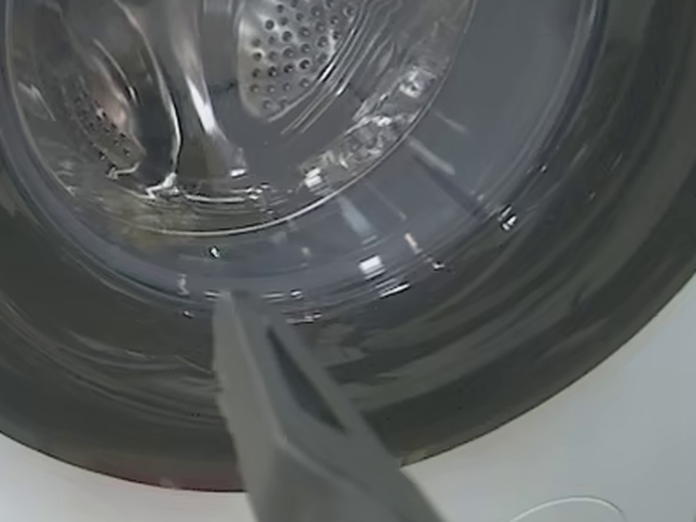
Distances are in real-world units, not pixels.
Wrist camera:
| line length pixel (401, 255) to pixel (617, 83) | 14.2 cm |
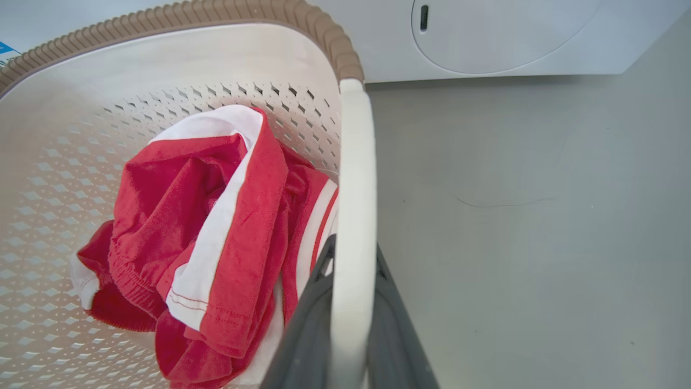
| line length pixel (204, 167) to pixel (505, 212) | 21.6 cm |
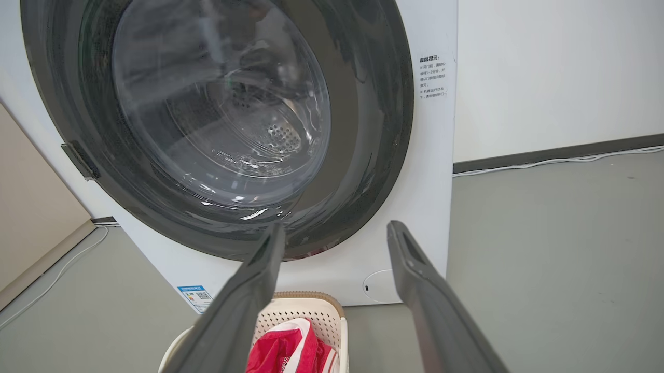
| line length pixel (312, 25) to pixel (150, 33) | 21.7 cm |
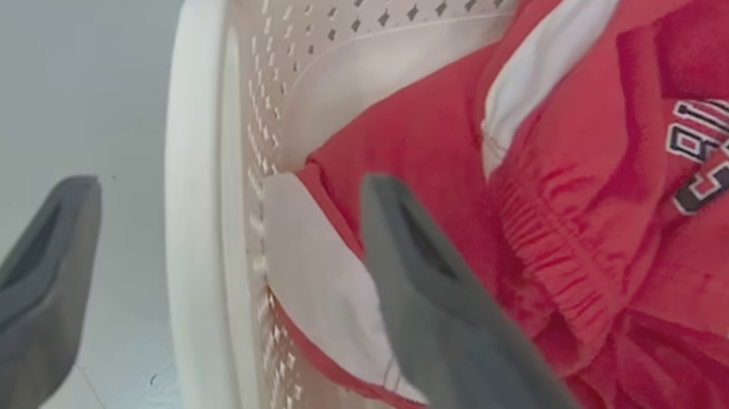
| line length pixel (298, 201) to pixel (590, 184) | 9.4 cm |
